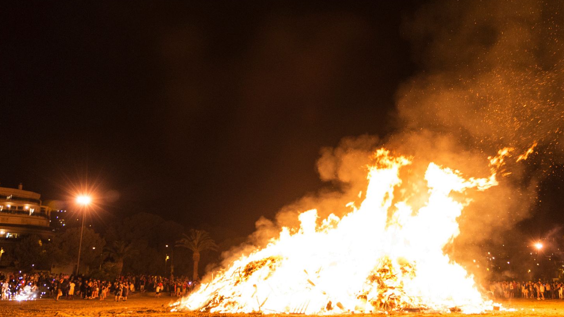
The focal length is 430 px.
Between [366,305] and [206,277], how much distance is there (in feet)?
63.2

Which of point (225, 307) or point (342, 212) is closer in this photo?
point (225, 307)

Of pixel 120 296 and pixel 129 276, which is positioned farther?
pixel 129 276

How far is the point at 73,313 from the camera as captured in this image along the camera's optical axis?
736 inches

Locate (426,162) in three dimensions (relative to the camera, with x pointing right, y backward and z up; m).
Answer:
(8.17, -23.91, -0.25)

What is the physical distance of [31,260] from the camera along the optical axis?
184ft

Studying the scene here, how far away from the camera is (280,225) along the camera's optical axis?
32.2m

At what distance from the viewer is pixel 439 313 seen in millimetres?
18042

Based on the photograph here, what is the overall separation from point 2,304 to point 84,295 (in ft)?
22.9

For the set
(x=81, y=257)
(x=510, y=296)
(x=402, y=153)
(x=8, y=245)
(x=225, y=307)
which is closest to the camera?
(x=225, y=307)

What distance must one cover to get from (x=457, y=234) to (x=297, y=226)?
9376 mm

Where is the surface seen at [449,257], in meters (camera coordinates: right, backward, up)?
(9.38, -23.54, -5.54)

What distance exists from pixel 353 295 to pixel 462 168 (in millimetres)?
9528

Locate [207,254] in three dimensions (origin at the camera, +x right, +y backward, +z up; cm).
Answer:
(-1043, -6186, -1372)

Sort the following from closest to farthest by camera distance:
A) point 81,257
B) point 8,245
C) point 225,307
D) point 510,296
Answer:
1. point 225,307
2. point 510,296
3. point 81,257
4. point 8,245

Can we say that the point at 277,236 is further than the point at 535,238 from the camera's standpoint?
No

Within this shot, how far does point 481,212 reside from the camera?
41.7 metres

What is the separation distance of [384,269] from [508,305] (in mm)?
9477

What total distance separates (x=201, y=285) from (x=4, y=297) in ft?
52.6

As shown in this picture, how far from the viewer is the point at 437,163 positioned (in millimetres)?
23652

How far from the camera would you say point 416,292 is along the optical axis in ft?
63.9

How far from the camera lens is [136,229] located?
215 feet

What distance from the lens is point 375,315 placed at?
17466mm
